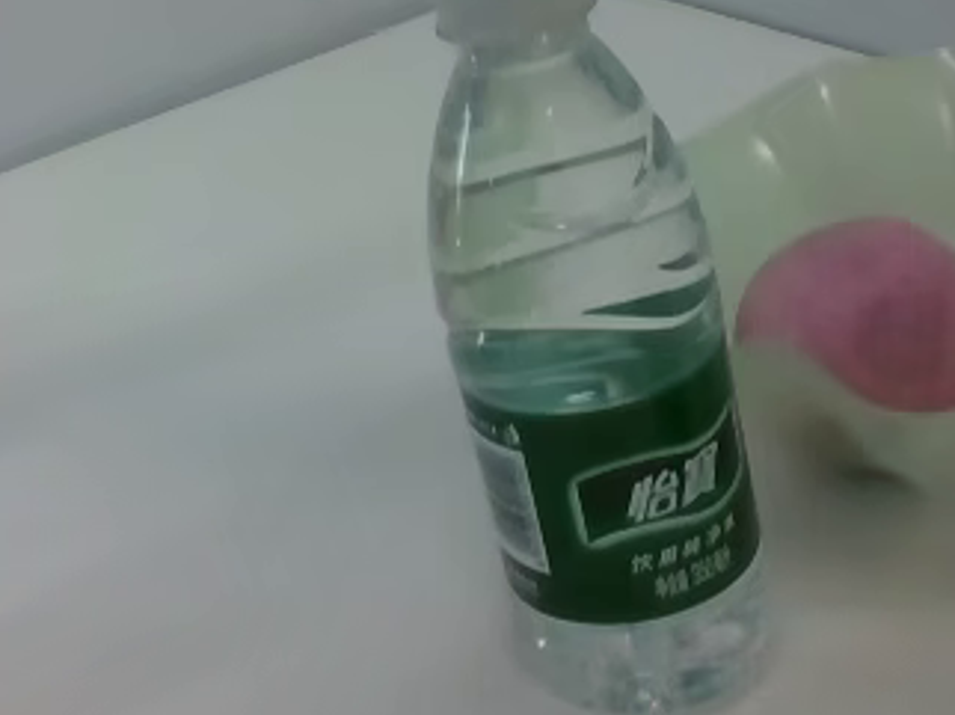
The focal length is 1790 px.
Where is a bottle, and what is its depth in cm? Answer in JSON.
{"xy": [576, 286], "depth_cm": 36.0}
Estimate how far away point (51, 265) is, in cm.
72.7
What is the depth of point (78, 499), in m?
0.55
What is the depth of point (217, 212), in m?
0.74
